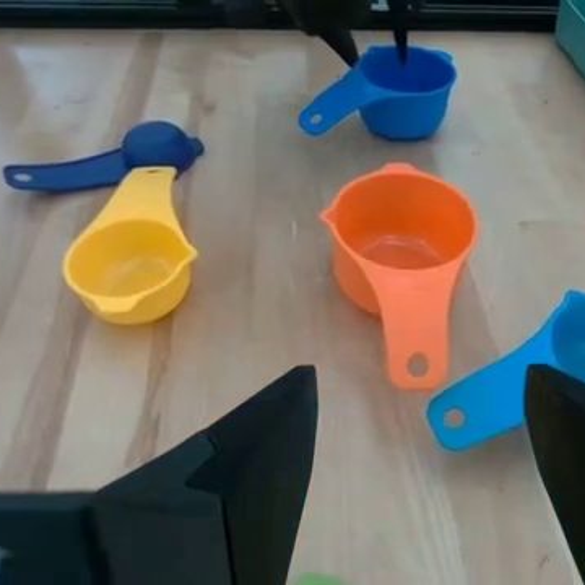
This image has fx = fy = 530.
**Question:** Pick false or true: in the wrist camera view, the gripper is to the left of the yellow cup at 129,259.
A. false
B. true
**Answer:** A. false

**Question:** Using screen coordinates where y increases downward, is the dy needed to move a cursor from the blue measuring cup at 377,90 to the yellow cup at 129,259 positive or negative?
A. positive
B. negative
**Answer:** A. positive

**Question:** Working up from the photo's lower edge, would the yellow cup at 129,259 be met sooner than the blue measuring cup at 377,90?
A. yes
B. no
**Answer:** A. yes

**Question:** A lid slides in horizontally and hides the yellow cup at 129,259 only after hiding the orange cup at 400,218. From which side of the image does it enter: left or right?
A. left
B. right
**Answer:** B. right

